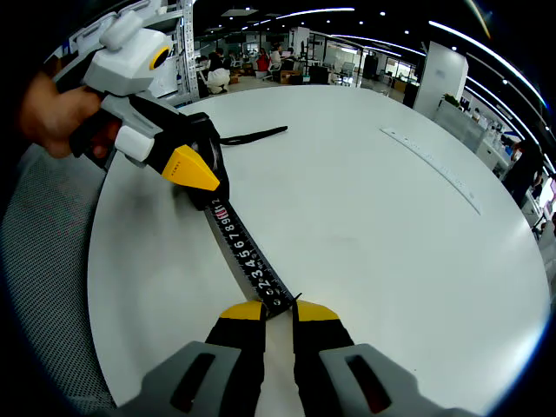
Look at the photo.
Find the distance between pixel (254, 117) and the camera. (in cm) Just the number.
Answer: 34.2
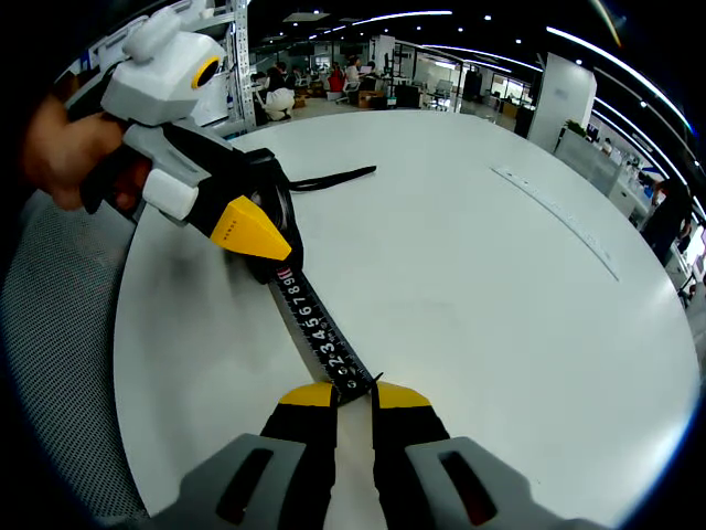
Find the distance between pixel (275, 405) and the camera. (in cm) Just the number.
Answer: 11.4
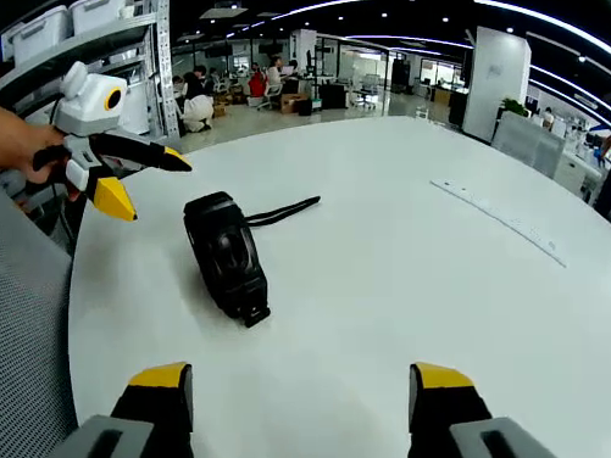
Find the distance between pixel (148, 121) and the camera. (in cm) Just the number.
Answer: 100.3
